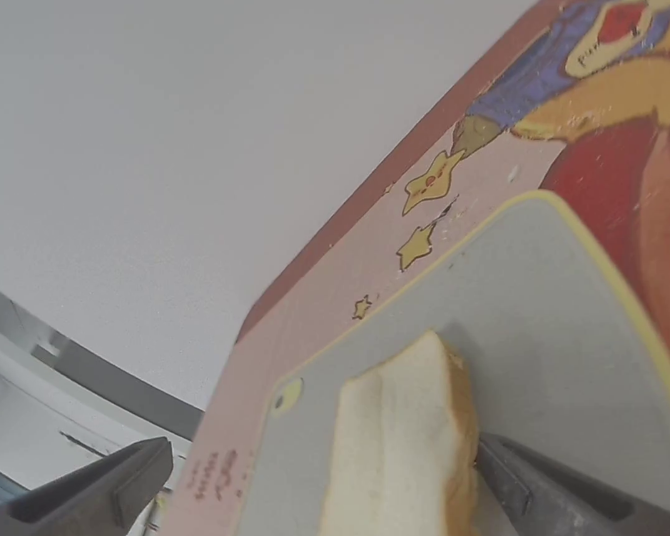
Measured from the camera, the closer of point (76, 108) and point (102, 341) is point (76, 108).
Looking through the camera, point (353, 514) is about 0.103 metres away.
Point (540, 125) is at a depth of 0.160 metres.
Taking depth into account, point (102, 341) and point (76, 108) are 0.913 metres apart.
